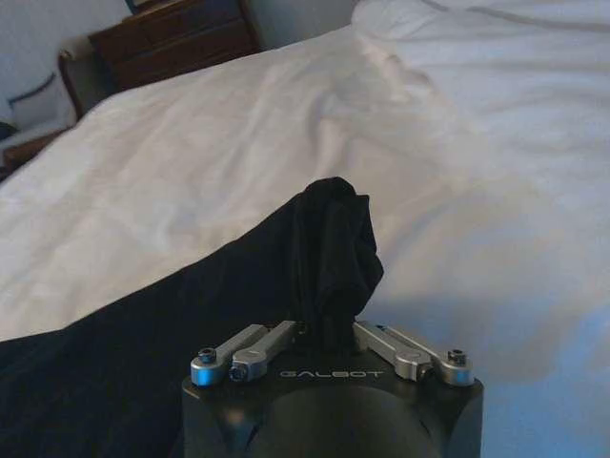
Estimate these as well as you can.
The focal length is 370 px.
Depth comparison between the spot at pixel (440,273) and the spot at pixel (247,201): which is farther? the spot at pixel (247,201)
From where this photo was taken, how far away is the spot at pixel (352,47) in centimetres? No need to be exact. 104 cm
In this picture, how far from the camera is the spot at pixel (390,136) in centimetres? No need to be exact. 54 cm
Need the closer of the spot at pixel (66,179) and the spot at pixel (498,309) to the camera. the spot at pixel (498,309)
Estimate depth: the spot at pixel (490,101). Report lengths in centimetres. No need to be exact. 42 cm
